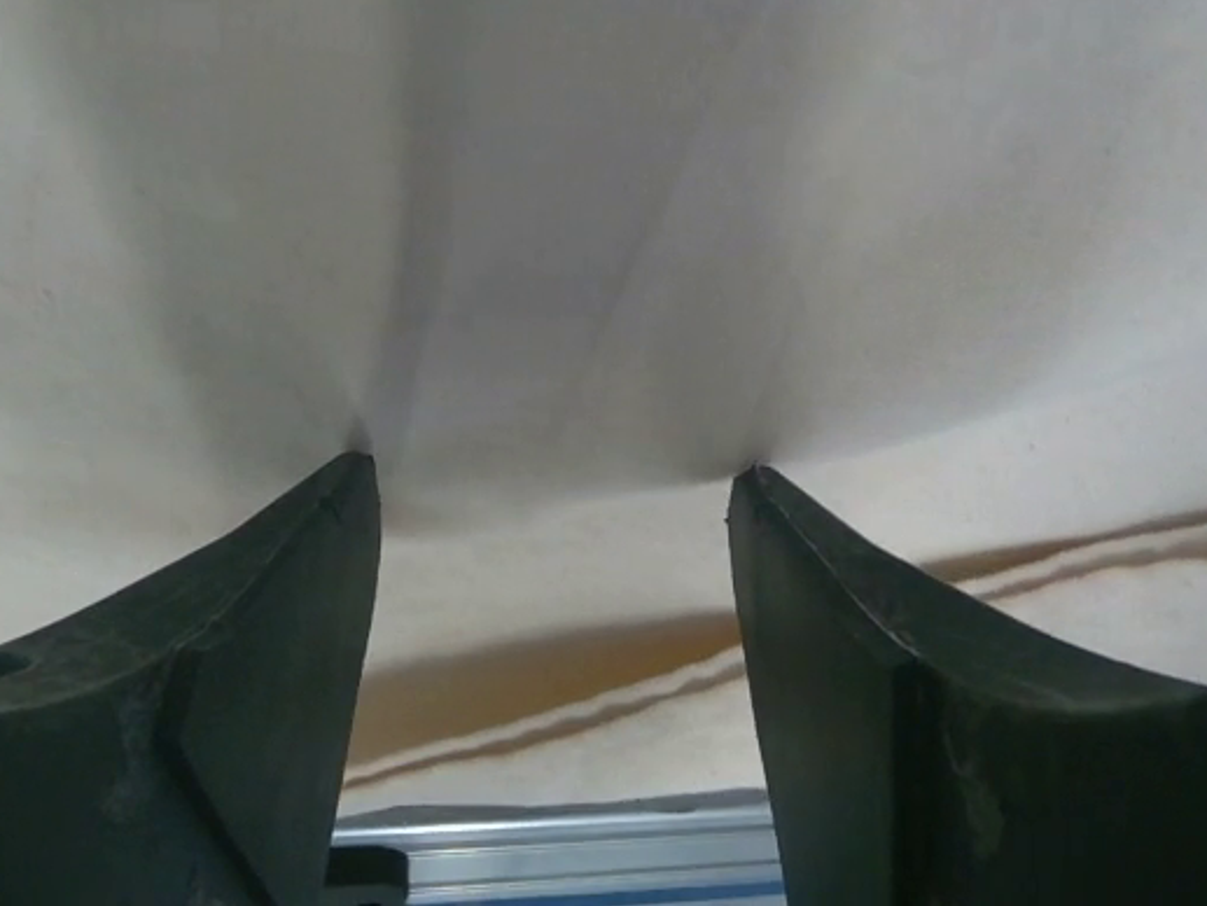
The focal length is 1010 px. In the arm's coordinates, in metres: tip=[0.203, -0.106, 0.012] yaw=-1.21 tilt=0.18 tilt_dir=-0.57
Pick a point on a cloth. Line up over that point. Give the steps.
Cloth: pixel (937, 145)
Where the gripper would land: (548, 469)
Offset right in the picture ≈ 0.046 m
Offset up in the picture ≈ 0.053 m
Picture right, in the arm's axes = (cos(yaw), sin(yaw)) = (cos(-1.21), sin(-1.21)) = (0.353, -0.936)
Picture up, in the arm's axes = (-sin(yaw), cos(yaw)) = (0.936, 0.353)
Move = offset right × picture right + offset up × picture up = 0.046 × (0.353, -0.936) + 0.053 × (0.936, 0.353) = (0.066, -0.024) m
Goal = tip + move = (0.203, -0.106) + (0.066, -0.024) = (0.269, -0.130) m
Distance to move = √(0.066² + (-0.024)²) = 0.070 m
Already lined up (within 0.02 m)? 0.070 ≥ 0.02, so no
